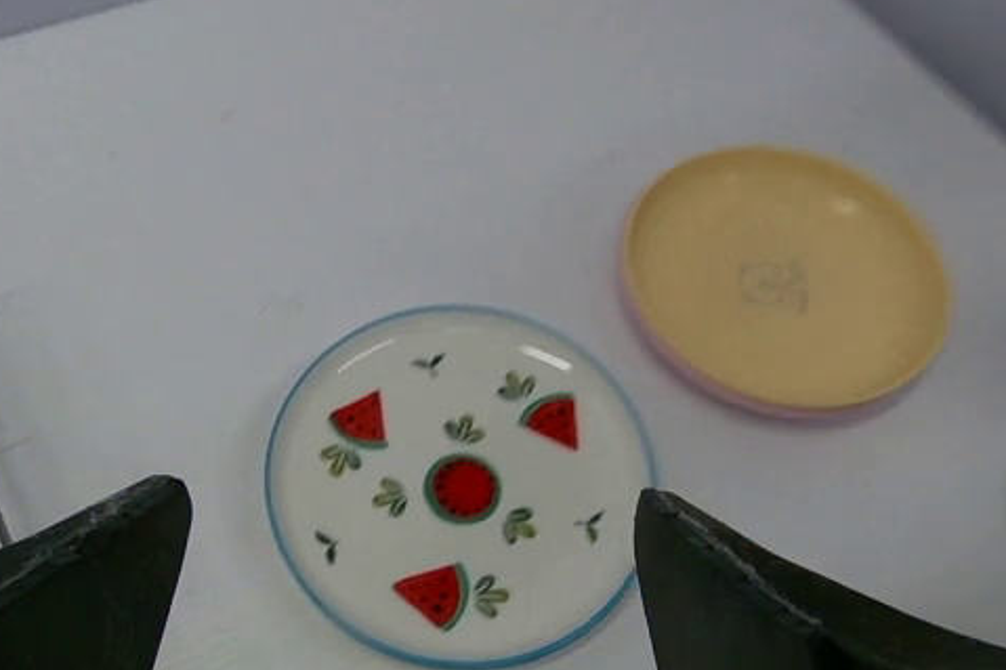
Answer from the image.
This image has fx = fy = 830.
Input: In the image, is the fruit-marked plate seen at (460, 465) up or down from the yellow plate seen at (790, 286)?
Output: down
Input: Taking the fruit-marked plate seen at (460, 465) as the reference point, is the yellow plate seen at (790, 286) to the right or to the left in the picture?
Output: right
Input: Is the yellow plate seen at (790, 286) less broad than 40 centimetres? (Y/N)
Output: Y
